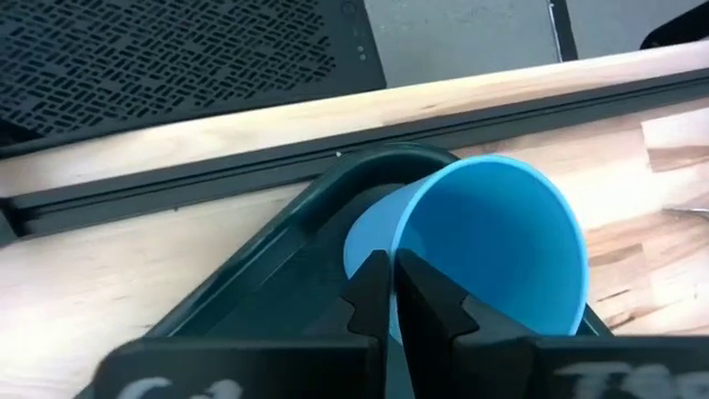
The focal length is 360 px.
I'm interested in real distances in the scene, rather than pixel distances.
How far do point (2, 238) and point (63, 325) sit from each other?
0.05m

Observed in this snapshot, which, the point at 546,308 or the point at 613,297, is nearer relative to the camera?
the point at 546,308

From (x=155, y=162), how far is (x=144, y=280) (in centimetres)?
6.3

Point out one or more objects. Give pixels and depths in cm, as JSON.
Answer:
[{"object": "cup", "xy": [493, 249], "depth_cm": 16.0}]

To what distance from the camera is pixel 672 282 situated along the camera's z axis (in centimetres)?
26.6

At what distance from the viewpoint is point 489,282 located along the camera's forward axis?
161mm

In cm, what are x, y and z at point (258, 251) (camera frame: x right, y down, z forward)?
(-5.3, 2.5, 19.0)

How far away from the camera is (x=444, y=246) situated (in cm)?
18.7

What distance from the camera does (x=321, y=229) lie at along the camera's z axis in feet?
0.67

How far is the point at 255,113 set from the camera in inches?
7.74

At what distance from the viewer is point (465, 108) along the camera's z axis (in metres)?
0.22

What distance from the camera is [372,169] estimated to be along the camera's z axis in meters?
0.20

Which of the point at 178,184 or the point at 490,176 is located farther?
the point at 178,184

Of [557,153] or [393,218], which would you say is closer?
[393,218]

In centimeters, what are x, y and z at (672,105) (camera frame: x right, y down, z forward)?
(24.1, -7.4, 27.1)

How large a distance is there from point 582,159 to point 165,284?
0.913 feet

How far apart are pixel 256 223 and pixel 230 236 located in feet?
0.05

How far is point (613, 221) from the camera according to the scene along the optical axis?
0.26 m
